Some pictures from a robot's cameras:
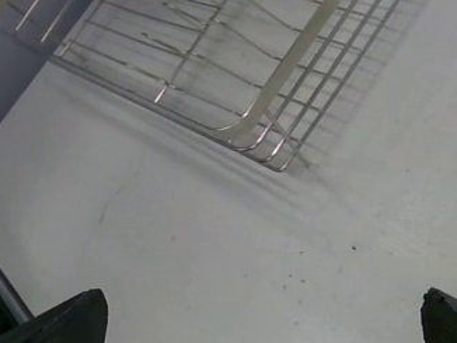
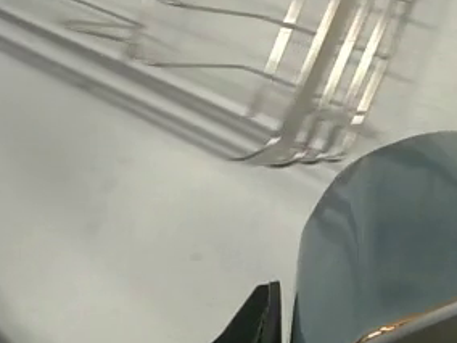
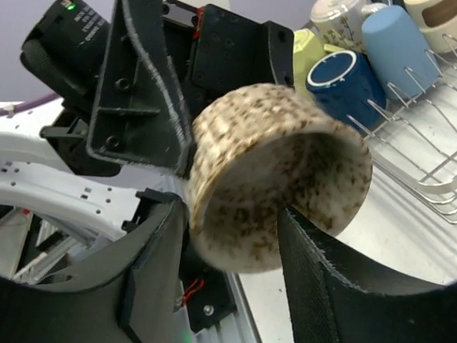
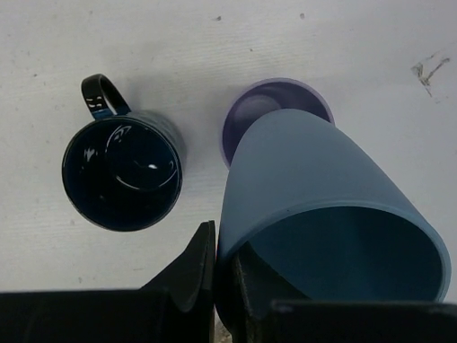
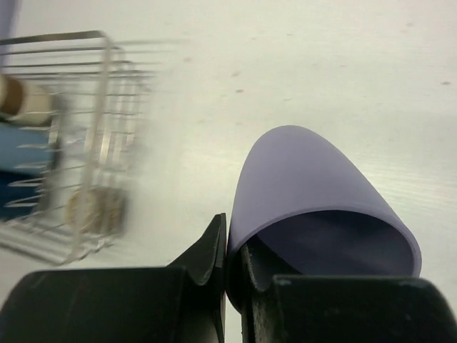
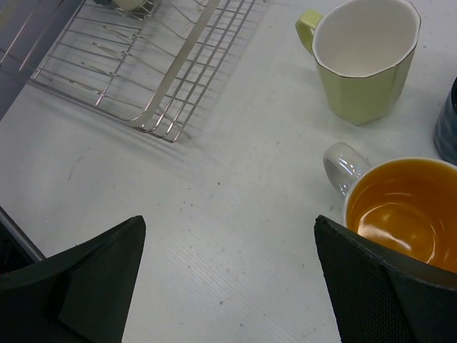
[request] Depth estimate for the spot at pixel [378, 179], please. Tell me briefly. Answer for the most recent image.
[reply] That's 8.8 in.
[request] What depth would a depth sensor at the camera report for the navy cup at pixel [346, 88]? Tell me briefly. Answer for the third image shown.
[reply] It's 18.5 in away.
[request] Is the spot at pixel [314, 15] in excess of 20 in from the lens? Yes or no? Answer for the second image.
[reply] no
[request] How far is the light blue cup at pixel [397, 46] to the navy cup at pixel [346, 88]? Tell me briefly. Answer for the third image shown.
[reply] Around 3.1 in.
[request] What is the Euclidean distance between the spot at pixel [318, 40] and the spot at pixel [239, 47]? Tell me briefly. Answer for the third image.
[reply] It's about 13.9 in.
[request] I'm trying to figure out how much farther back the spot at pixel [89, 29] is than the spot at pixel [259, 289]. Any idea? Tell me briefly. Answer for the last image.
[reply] 10.5 in farther.
